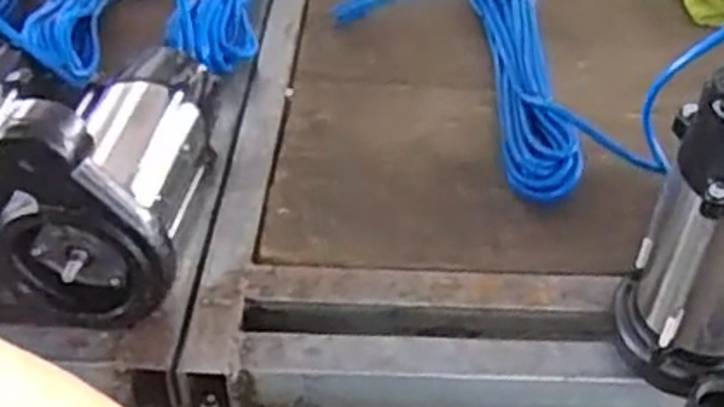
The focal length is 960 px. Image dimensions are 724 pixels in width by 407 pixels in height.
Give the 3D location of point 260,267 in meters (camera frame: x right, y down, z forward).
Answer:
(-0.078, 0.050, 0.762)

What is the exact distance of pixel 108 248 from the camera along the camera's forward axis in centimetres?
68.2

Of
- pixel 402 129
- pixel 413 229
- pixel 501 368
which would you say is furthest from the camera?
pixel 402 129

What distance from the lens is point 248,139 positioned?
0.88m

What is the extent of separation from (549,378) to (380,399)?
0.13 m

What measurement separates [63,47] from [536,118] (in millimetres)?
423

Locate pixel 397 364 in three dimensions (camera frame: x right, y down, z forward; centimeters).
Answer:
(2.7, 11.7, 69.9)

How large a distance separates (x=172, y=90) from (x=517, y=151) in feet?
0.95

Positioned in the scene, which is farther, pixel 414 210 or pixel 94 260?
pixel 414 210

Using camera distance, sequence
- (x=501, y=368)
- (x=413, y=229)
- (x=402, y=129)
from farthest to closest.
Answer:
(x=402, y=129) > (x=413, y=229) > (x=501, y=368)

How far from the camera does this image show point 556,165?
791mm

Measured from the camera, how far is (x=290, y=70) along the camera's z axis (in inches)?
37.88

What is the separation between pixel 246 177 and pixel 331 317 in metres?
0.16

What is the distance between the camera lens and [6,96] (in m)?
0.80

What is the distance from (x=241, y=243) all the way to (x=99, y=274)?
4.60 inches

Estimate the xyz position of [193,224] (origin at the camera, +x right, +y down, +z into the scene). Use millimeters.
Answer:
(-134, 17, 784)

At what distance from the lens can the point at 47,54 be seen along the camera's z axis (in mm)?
853

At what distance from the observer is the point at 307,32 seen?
100.6cm

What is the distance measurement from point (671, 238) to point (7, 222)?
44.8cm

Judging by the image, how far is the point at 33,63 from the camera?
830 mm

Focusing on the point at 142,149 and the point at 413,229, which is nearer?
the point at 142,149

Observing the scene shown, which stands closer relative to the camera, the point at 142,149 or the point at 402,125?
the point at 142,149

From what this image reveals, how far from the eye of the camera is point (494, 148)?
874 millimetres
